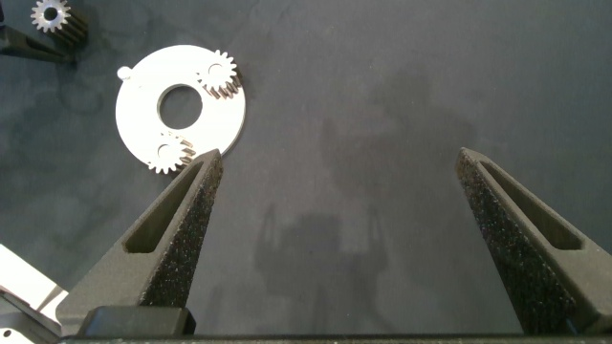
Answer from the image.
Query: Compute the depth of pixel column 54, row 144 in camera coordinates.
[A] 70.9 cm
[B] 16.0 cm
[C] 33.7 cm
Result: [C] 33.7 cm
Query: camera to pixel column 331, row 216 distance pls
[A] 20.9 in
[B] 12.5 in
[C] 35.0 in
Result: [B] 12.5 in
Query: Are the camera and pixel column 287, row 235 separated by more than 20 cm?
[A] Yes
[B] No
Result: [A] Yes
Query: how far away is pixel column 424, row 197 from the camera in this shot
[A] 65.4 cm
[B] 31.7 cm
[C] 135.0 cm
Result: [B] 31.7 cm
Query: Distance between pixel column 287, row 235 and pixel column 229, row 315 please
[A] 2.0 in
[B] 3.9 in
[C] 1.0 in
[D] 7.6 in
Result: [B] 3.9 in
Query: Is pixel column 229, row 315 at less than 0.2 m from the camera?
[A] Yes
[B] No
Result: [B] No
